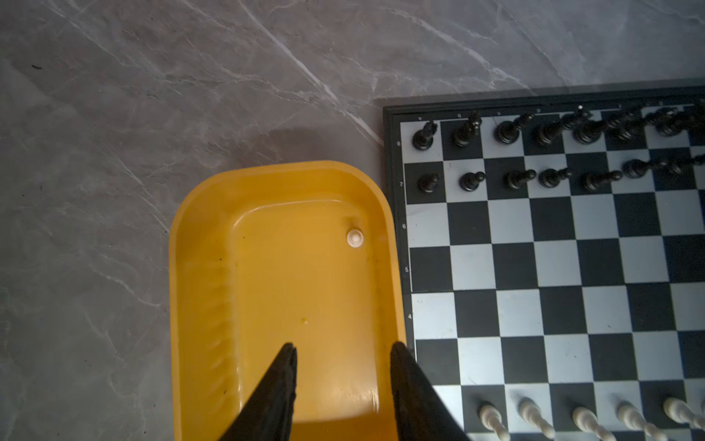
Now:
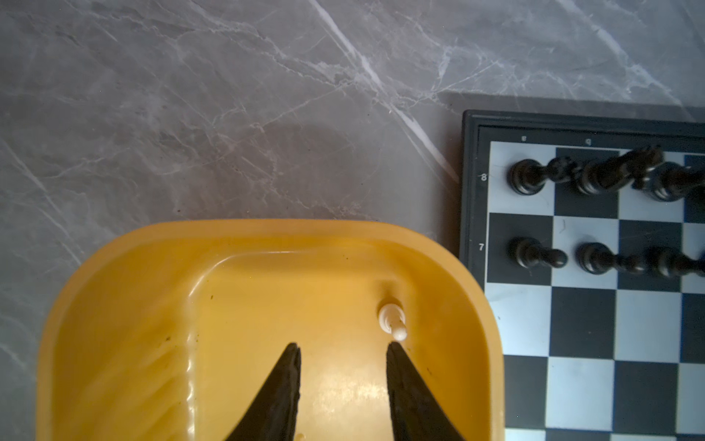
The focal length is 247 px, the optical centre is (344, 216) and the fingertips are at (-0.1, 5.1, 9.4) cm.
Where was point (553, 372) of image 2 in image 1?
[454, 255]
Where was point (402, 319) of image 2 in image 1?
[361, 237]
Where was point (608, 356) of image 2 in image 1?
[488, 242]
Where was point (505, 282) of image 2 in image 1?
[418, 203]
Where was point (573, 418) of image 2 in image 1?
[470, 283]
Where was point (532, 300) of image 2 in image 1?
[436, 212]
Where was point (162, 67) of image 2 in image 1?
[207, 105]
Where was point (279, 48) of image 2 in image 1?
[275, 86]
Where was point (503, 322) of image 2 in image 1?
[419, 227]
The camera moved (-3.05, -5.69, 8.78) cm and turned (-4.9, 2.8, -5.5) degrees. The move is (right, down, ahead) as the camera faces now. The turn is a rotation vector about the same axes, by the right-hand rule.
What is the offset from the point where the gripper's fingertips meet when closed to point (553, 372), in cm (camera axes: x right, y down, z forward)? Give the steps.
Match in image 1: (454, 255)
Lens distortion: small
Without the rotation = (454, 255) rotated by (4.9, -2.8, 5.5) degrees = (436, 242)
Shift in y = 242 - 372 = -130 px
Pixels from centre = 242 - 216 = 26 px
Depth = (focal length * move down - pixels from centre * move ahead) / shift = (247 * (-5.69) - 26 * 8.78) / (-130) = (-1405.43 - 228.28) / (-130) = -1633.71 / (-130) = 12.6 cm
Right of the camera ≈ 10.7 cm
Down from the camera ≈ 7.5 cm
Offset = (right, down, depth) - fingertips = (10.7, 7.5, 12.6) - (-0.1, 5.1, 9.4) = (10.8, 2.4, 3.2) cm
Would closing now pinch that exact spot? no
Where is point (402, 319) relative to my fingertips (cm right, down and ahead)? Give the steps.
Match in image 1: (361, 237)
Lens distortion: small
Without the rotation = (361, 237) rotated by (4.9, -2.8, 5.5) degrees = (348, 217)
Shift in y = 217 - 319 = -102 px
Pixels from centre = 217 - 216 = 1 px
Depth = (focal length * move down - pixels from centre * move ahead) / shift = (247 * (-5.69) - 1 * 8.78) / (-102) = (-1405.43 - 8.78) / (-102) = -1414.21 / (-102) = 13.9 cm
Right of the camera ≈ 3.2 cm
Down from the camera ≈ 5.4 cm
Offset = (right, down, depth) - fingertips = (3.2, 5.4, 13.9) - (-0.1, 5.1, 9.4) = (3.3, 0.3, 4.5) cm
Would closing now pinch that exact spot? no
